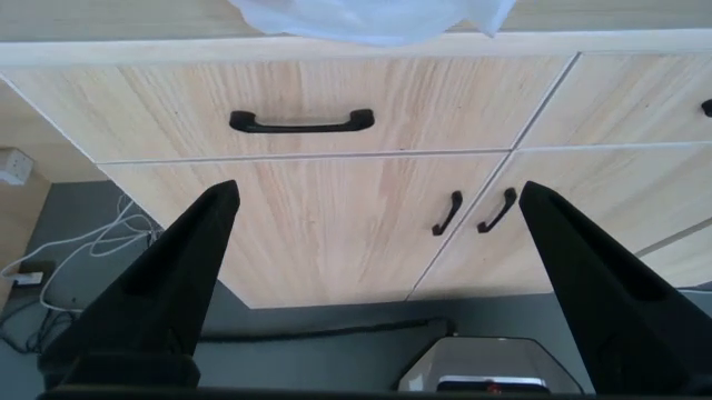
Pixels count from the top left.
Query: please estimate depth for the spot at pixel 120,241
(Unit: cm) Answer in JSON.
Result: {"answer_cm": 108.0}
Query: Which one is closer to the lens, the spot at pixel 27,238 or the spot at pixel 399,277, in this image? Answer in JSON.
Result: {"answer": "spot at pixel 399,277"}
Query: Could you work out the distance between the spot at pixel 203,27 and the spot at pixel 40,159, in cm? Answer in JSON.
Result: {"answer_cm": 112.2}
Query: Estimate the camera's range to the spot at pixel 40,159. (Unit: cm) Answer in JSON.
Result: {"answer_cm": 104.9}
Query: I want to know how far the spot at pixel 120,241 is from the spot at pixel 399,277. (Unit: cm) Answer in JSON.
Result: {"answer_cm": 83.3}
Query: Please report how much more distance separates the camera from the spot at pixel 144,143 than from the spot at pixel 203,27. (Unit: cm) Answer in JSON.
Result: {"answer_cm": 9.3}
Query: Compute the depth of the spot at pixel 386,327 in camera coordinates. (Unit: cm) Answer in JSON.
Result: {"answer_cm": 102.5}
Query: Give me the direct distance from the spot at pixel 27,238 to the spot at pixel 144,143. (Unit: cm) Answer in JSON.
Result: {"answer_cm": 104.6}
